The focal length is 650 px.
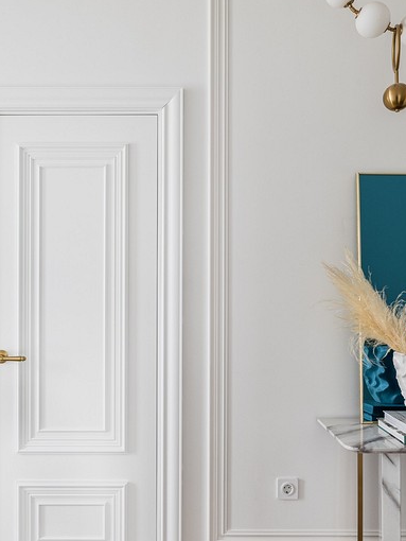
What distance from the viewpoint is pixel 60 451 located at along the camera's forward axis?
8.73ft

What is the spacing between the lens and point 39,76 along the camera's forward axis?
2648mm

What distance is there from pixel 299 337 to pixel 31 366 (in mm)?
1098

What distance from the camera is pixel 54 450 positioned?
2659 millimetres

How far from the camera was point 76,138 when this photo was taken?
2.65m

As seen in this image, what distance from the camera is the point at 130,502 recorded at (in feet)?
8.73

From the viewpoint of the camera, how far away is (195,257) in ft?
8.70

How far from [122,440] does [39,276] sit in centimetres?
75

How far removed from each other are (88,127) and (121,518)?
159 centimetres

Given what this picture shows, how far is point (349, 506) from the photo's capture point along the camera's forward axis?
8.68 feet

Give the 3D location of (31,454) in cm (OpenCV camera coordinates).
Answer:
(-70, 75, 266)

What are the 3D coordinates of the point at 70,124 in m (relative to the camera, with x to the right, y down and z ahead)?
(-0.54, -0.59, 2.66)

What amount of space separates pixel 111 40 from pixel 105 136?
38 centimetres

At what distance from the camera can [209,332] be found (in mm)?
2638

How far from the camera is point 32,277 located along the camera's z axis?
8.76ft

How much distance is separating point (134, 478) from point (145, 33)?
181 cm

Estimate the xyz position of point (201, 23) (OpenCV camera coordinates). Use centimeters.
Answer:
(0, -99, 265)

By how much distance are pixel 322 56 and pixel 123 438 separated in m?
1.74
